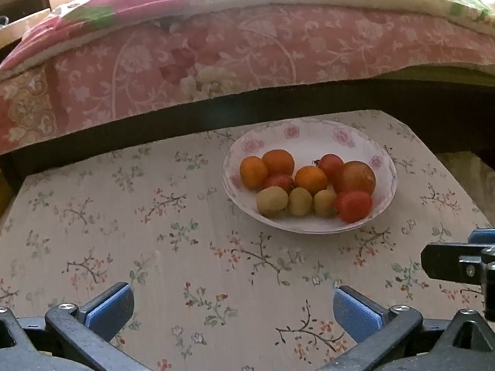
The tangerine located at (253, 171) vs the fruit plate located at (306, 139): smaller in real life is the tangerine.
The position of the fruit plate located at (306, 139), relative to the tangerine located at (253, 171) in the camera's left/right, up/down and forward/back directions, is 7.0 cm to the right, 5.0 cm up and 5.9 cm forward.
